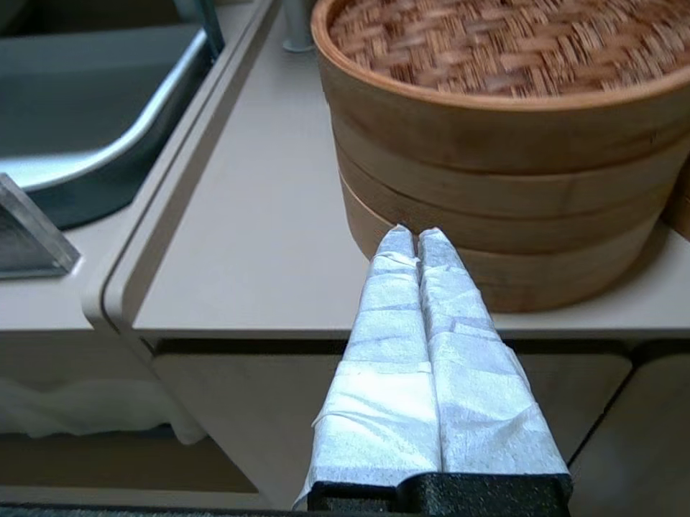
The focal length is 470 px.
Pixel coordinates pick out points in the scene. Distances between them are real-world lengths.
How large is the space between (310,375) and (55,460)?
0.74 meters

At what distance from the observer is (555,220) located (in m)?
0.27

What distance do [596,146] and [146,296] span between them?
1.136 feet

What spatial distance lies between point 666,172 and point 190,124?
0.44 m

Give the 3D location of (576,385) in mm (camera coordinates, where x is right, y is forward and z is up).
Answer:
(196, 380, -108)

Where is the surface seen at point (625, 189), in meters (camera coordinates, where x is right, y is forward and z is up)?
(0.164, 0.261, 0.041)

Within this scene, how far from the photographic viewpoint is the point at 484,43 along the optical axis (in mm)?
271

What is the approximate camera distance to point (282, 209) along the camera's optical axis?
434 mm

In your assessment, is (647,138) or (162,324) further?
(162,324)

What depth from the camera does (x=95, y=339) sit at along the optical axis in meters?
0.40

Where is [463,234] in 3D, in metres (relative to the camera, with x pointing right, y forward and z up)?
(0.076, 0.295, 0.015)

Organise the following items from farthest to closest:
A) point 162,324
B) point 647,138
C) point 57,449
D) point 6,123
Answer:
point 57,449 → point 6,123 → point 162,324 → point 647,138

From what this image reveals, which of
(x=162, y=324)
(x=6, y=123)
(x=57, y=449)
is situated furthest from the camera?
(x=57, y=449)

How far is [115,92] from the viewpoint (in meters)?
0.64

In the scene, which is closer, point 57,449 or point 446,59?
point 446,59

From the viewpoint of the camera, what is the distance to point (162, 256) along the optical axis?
415 millimetres

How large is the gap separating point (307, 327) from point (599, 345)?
225 mm

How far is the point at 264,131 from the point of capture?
512 millimetres

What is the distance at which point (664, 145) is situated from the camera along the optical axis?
250mm

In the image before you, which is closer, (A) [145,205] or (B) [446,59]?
(B) [446,59]

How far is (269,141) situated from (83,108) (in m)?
0.30

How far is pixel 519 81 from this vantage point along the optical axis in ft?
0.81

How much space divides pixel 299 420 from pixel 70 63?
23.98 inches
